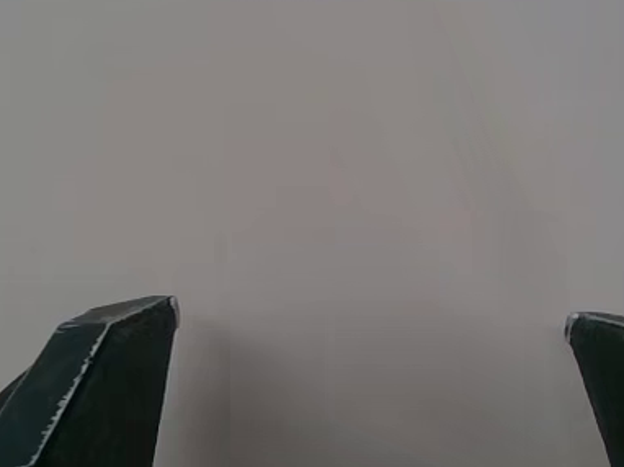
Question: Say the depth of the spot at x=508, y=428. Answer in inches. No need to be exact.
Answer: 4in or so.

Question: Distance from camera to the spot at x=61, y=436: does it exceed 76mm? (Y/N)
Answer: N

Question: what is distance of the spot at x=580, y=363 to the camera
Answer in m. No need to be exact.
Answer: The camera is 0.10m from the spot at x=580, y=363.

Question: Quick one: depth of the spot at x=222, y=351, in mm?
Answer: It's roughly 115mm from the lens.

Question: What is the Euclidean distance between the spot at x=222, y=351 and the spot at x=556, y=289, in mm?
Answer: It comes to 64mm.

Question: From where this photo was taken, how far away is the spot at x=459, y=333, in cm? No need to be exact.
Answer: It's about 12cm away.

